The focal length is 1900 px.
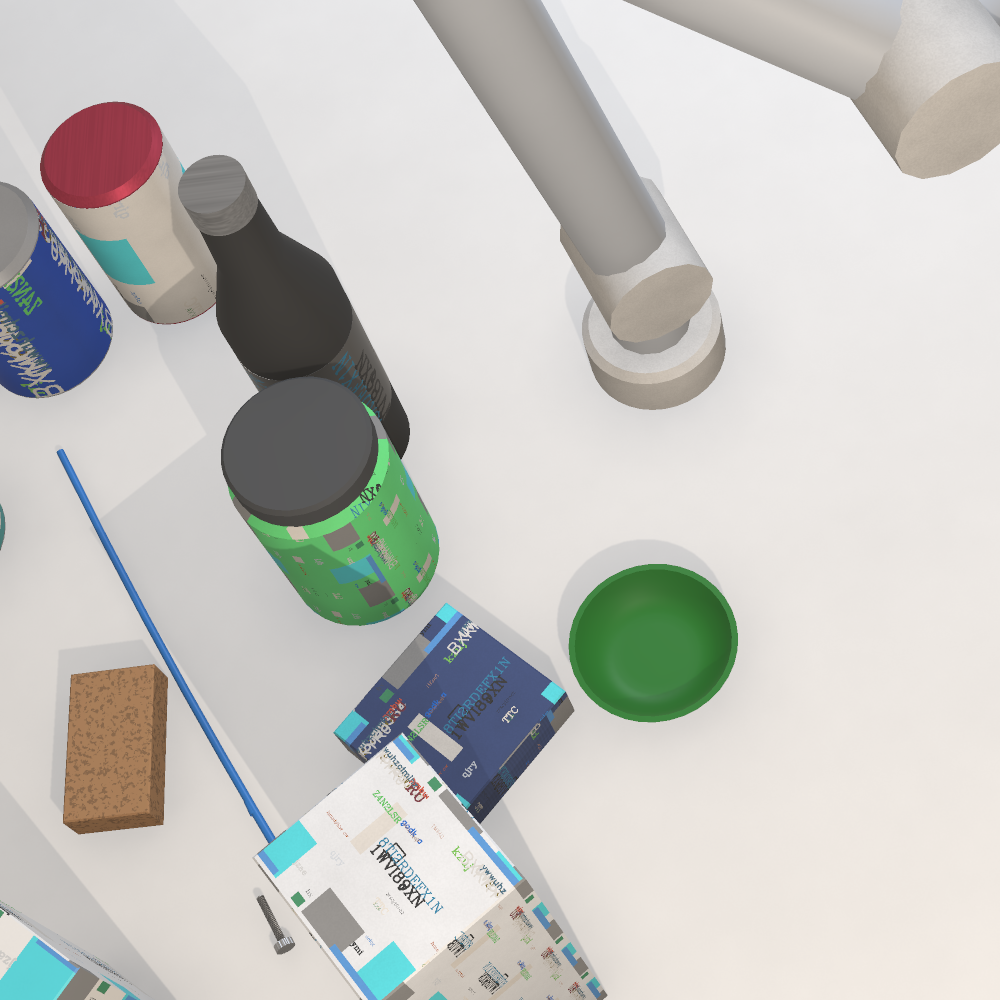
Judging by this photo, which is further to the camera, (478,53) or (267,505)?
(267,505)

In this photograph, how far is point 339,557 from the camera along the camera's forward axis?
2.891 ft

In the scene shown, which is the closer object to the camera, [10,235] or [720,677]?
[720,677]

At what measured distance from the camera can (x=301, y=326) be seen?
866 millimetres

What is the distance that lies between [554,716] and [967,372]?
0.273m

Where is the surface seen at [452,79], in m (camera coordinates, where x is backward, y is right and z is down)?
(-1.101, -0.028, -0.244)

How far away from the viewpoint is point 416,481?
3.242ft

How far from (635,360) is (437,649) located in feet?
0.581

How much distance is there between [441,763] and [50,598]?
24.9 centimetres

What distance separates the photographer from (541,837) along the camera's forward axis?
891 millimetres

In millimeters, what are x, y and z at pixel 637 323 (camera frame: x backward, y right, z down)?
(-905, 65, -84)

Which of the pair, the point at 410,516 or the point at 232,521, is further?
the point at 232,521

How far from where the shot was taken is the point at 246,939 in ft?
2.944

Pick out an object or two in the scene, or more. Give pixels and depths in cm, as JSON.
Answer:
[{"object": "can", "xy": [131, 210], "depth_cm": 96.7}, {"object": "box", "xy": [116, 750], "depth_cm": 93.1}]

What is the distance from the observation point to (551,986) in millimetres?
786

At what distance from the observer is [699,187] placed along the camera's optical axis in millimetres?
1034

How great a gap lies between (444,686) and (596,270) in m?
0.209

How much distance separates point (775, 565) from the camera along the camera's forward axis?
928 millimetres
